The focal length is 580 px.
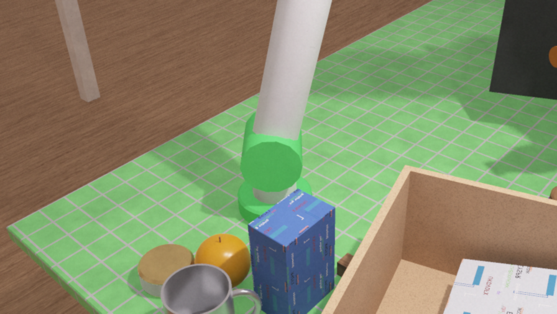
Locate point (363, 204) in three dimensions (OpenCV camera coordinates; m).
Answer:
(0.149, 0.082, 1.019)

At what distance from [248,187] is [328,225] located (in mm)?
269

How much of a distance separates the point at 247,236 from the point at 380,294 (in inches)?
9.92

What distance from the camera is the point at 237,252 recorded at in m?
0.834

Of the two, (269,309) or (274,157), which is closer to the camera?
(269,309)

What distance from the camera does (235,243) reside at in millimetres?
842

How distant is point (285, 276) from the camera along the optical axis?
746 millimetres

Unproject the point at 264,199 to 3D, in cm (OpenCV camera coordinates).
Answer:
(-2.3, 7.1, 97.3)

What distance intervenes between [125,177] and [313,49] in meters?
0.486

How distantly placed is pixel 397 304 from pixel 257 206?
0.280m

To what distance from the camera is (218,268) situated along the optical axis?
0.774 meters

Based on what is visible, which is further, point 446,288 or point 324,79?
point 324,79

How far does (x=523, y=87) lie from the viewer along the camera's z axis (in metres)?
1.096

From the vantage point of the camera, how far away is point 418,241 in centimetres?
86.5

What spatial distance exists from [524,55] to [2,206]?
180.2cm

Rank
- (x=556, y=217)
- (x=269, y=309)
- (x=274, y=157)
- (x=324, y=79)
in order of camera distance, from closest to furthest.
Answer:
(x=556, y=217)
(x=269, y=309)
(x=274, y=157)
(x=324, y=79)

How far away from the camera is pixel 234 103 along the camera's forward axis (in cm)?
265.1

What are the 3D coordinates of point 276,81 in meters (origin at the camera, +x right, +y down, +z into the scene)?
(-0.003, -0.109, 0.851)

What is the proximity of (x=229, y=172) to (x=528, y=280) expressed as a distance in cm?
56.6

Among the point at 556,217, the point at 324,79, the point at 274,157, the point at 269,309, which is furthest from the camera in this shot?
the point at 324,79

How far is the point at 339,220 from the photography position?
986 millimetres

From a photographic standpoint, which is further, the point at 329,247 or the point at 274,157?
the point at 274,157

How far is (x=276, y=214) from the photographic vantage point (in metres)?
0.765
